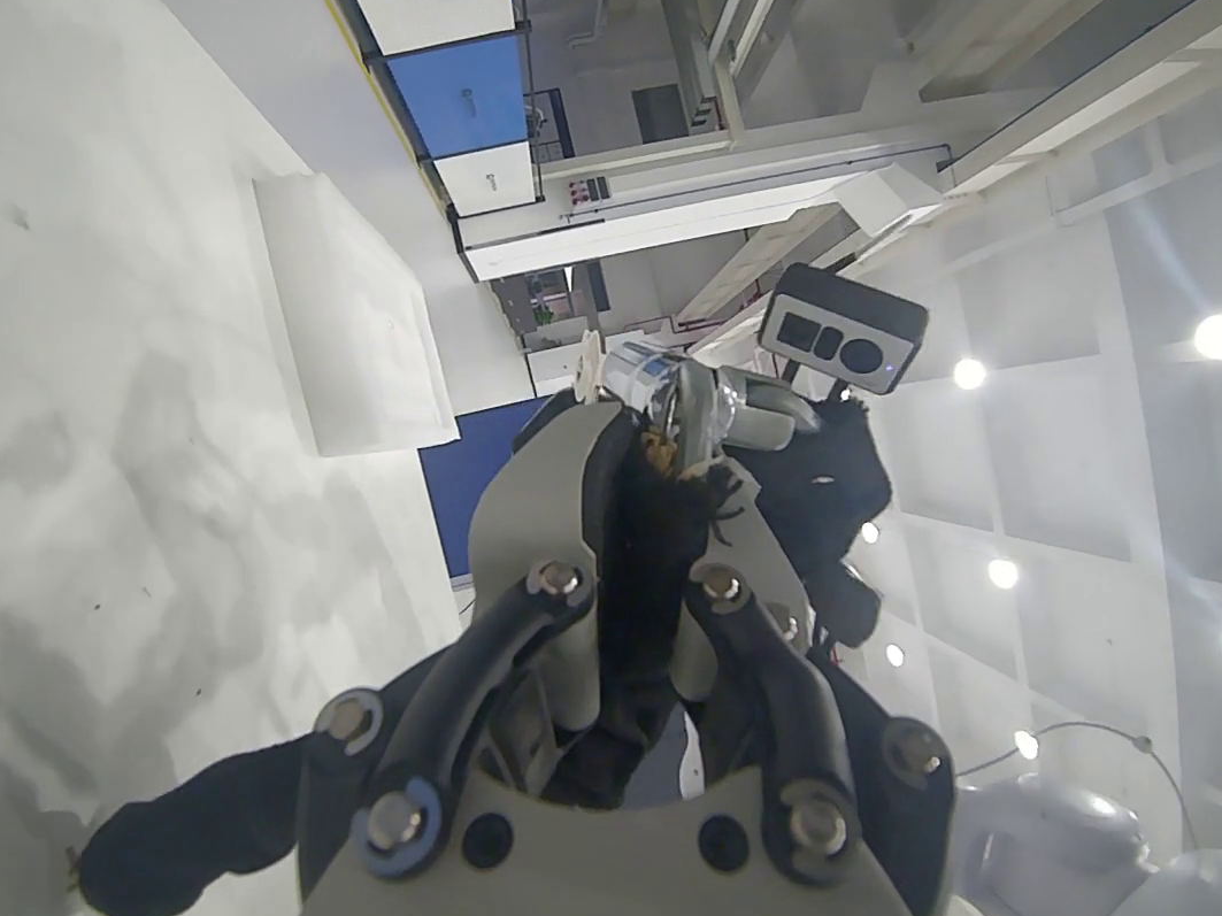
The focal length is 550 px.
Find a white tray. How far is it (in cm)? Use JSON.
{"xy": [345, 332], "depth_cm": 39.1}
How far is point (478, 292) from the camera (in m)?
6.05
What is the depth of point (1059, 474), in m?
4.10
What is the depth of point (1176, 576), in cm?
337.3
